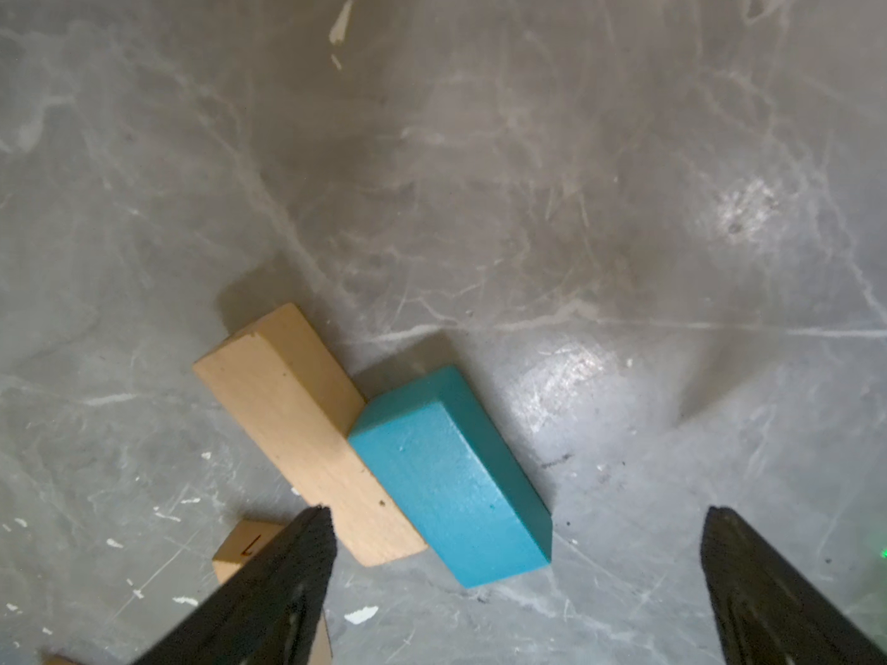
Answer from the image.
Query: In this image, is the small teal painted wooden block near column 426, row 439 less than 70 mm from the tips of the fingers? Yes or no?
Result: yes
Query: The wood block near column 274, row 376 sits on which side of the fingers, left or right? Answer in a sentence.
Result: The lateral correction needed for the wood block near column 274, row 376 is to the left.
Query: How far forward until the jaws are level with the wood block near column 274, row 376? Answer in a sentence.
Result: The forward offset of the wood block near column 274, row 376 from the gripper's fingertips along the gripper's pointing direction is 2.3 cm.
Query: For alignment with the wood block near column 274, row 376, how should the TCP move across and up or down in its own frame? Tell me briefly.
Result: Go 5.9 cm left and 2.2 cm up.
